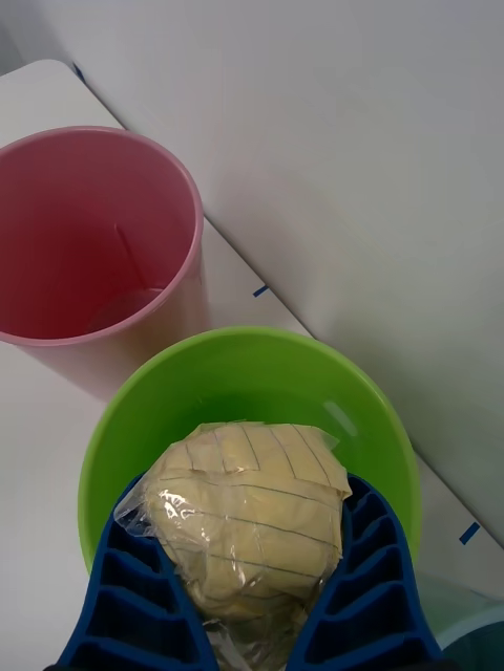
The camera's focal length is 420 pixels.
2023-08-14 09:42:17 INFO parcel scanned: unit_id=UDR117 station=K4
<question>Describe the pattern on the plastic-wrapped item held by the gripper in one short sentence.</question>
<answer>It has thin dark lines running across a pale yellow surface.</answer>
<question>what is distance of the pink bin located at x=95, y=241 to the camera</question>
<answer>About 37.3 cm from the camera.</answer>
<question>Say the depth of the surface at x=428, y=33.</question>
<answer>It's 18.4 cm away.</answer>
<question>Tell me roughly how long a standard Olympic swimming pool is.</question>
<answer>A standard Olympic swimming pool is 50 metres long.</answer>
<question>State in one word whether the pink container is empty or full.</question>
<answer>Empty</answer>
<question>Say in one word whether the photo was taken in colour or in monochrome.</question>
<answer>Colour</answer>
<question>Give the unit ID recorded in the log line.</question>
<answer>The unit ID is UDR117.</answer>
